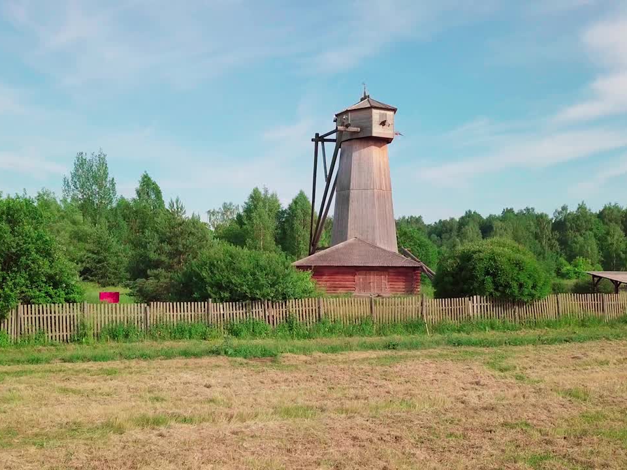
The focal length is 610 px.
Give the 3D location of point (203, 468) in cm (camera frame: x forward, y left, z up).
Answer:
(687, 124, -262)

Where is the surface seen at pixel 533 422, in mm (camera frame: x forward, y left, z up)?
(8821, -3122, -2670)

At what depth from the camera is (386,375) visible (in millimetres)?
12807

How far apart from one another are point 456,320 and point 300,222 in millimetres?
48174

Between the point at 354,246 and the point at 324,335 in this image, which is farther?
the point at 354,246

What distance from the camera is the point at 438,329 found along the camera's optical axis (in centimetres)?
1964

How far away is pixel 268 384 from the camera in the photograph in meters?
11.8

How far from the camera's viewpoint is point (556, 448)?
25.0 feet

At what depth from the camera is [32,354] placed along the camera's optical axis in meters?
15.0

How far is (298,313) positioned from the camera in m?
19.1

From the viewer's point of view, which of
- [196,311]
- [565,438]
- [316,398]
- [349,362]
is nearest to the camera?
[565,438]

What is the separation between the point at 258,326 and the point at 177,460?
11370 mm

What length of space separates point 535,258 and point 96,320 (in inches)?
593

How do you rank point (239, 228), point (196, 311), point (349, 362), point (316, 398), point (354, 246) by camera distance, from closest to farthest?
point (316, 398), point (349, 362), point (196, 311), point (354, 246), point (239, 228)

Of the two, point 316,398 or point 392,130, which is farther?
point 392,130

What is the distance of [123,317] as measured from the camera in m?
17.5

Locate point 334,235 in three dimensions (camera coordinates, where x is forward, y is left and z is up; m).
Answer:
(38.33, -1.28, -0.06)

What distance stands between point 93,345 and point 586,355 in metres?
12.7

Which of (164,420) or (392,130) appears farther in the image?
(392,130)

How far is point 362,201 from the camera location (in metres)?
36.9

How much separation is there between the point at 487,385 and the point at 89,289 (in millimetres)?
33931

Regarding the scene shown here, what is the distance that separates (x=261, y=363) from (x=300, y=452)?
7.02 metres

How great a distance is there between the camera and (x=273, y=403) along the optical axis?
10180 millimetres
